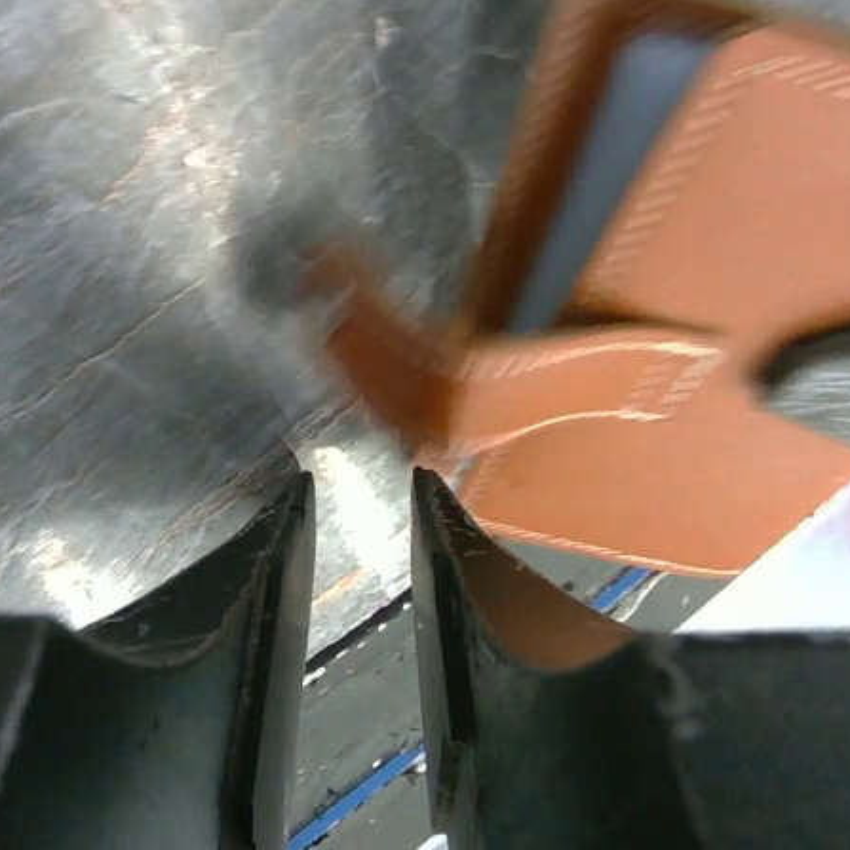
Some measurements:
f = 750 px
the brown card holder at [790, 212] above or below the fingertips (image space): Above.
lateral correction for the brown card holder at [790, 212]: Right.
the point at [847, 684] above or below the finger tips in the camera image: Below.
